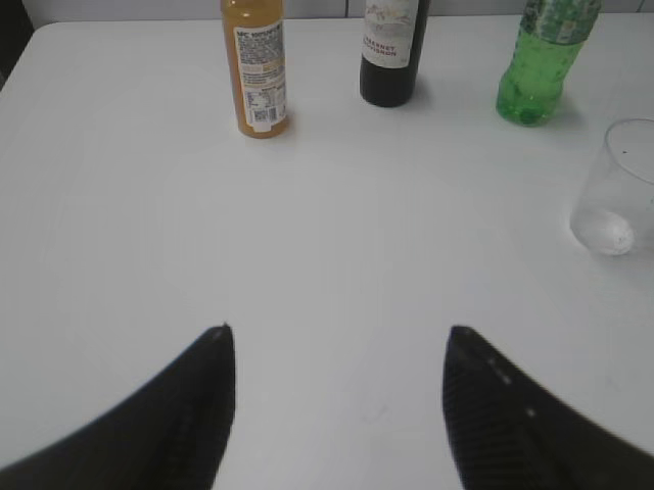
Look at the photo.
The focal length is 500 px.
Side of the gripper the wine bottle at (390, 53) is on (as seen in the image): right
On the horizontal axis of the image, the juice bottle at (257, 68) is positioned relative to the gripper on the left.
